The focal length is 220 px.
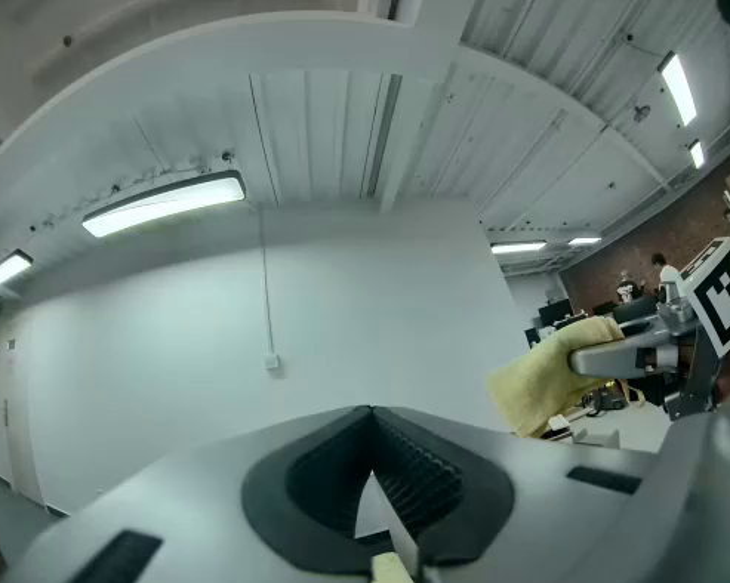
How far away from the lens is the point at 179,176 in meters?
1.152

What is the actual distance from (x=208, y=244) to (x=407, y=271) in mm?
1527

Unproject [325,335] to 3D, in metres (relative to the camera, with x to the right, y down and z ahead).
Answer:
(-0.256, 0.279, 1.398)

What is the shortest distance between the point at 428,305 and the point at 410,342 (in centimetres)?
30.8

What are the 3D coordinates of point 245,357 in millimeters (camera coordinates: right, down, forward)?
(-749, 408, 1272)

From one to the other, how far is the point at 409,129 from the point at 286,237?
1.108 meters

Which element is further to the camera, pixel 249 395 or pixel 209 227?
pixel 209 227

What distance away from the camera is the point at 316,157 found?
55.59 inches

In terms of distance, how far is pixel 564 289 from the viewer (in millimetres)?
4695

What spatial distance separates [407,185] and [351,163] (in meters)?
0.574

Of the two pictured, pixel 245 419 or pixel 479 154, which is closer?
pixel 245 419

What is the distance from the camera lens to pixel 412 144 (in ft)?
4.039

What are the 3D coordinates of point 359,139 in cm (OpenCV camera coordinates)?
(-4.6, -103.3, 135.4)

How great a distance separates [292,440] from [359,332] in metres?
1.380

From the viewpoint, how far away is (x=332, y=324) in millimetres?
1427

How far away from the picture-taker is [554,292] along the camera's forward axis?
4.698 meters

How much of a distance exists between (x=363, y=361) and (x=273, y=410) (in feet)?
2.069

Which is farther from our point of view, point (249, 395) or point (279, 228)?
point (279, 228)

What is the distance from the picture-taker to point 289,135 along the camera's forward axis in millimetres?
1210

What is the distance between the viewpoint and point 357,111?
116.0 cm

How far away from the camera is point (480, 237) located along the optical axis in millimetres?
1884
